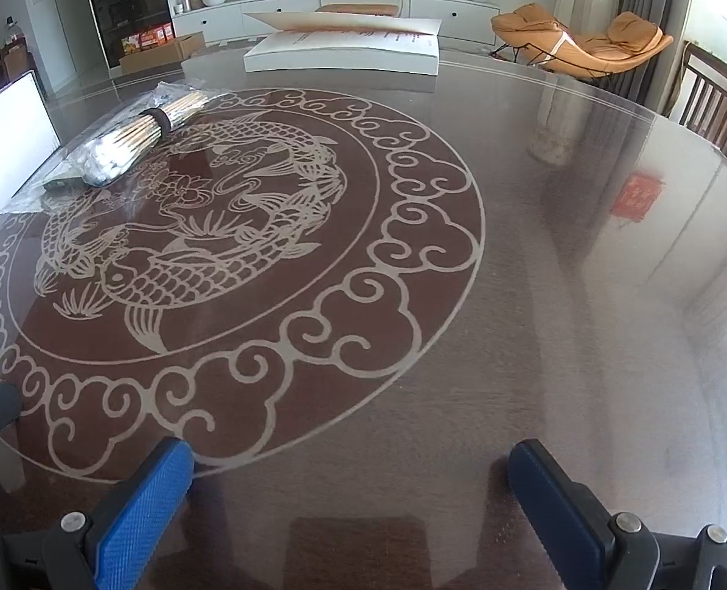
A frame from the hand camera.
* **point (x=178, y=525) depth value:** 4 inches
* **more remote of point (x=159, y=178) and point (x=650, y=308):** point (x=159, y=178)
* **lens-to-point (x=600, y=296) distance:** 6 inches
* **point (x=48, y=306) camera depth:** 6 inches
